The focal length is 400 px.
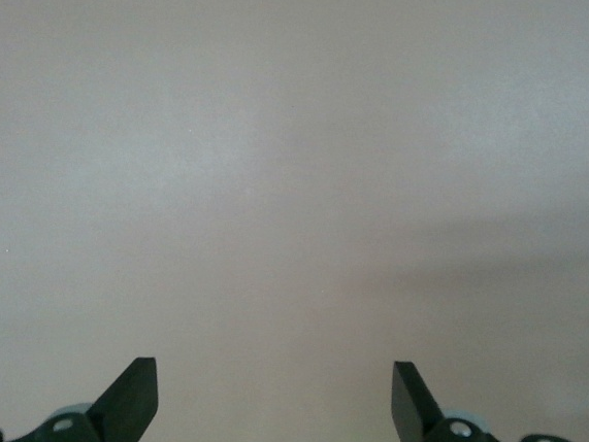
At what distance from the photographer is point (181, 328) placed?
695mm

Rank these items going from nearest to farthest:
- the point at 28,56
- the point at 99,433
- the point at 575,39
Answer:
the point at 99,433
the point at 575,39
the point at 28,56

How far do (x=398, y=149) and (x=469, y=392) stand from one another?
0.438 metres

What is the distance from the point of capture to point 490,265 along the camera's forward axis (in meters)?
0.662

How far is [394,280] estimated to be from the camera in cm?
67.1

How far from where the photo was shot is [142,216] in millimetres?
682

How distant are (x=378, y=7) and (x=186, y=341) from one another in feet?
2.101

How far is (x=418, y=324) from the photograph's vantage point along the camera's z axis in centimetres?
67.5

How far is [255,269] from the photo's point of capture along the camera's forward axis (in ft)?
2.233

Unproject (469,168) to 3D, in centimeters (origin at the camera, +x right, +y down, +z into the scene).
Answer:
(28.7, -8.6, 65.1)

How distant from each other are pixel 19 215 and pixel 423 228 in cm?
69.1

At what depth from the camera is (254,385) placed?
697mm

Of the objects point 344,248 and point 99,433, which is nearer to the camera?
point 99,433

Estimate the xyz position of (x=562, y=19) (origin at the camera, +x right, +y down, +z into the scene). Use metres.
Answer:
(0.420, -0.317, 0.625)

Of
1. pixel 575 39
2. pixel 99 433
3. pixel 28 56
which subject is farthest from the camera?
pixel 28 56

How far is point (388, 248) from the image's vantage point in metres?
0.668

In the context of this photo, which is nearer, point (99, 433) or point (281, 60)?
point (99, 433)

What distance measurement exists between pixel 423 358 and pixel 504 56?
0.514 meters

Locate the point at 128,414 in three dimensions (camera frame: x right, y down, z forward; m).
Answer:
(-0.053, 0.062, 0.125)

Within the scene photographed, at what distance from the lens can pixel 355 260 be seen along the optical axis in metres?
0.671

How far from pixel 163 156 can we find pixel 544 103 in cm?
62.5

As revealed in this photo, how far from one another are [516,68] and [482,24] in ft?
0.291

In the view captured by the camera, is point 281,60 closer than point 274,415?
Yes
